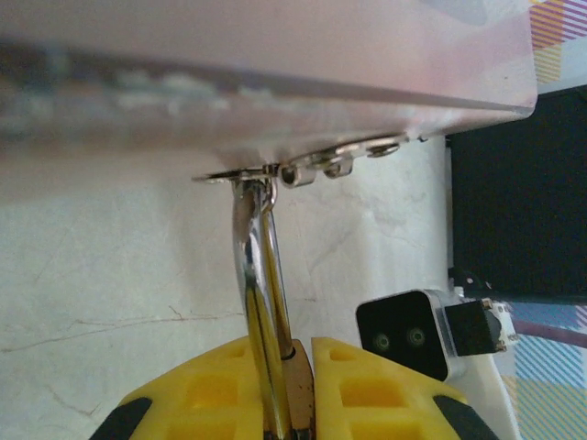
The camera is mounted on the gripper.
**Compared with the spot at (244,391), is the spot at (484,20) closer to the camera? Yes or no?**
No.

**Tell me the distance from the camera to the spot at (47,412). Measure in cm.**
9.4 centimetres.

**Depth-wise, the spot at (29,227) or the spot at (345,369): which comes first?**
The spot at (345,369).

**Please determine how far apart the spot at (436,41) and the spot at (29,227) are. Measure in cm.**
10.8 centimetres.

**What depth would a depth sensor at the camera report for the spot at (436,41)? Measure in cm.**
7.7 centimetres.

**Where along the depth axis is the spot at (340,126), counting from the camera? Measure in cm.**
6.3 centimetres.

